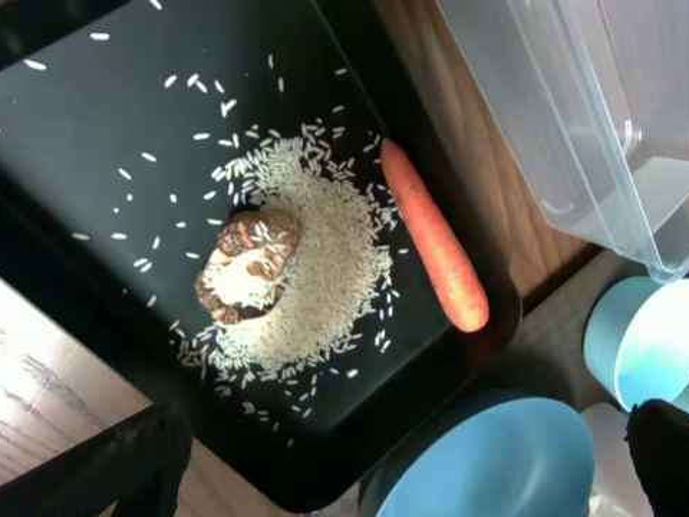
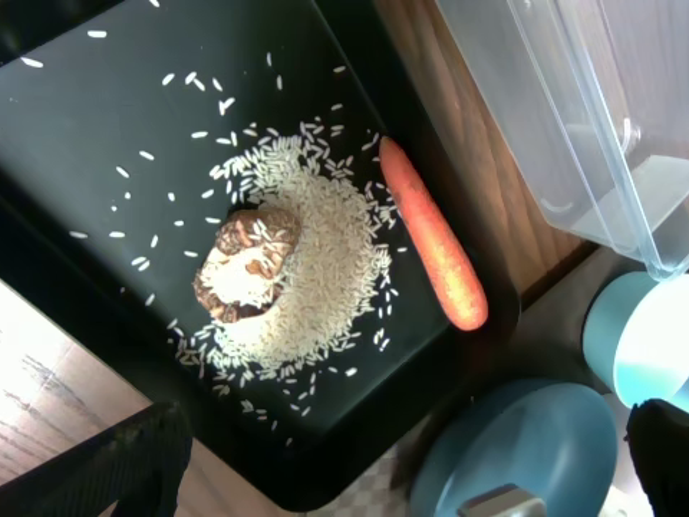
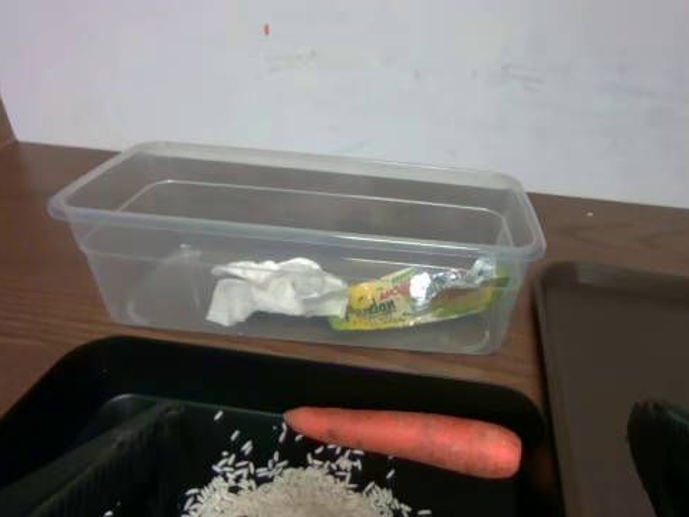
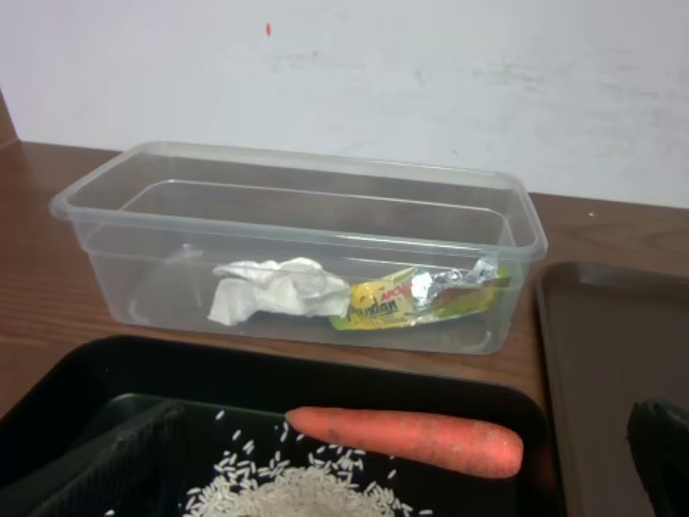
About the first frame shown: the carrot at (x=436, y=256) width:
0.9 in
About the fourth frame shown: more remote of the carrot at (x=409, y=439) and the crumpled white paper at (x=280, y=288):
the crumpled white paper
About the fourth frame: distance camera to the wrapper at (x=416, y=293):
12.3 in
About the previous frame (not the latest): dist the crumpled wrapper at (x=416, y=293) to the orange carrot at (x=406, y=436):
3.7 in
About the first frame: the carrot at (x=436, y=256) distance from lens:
11.2 in
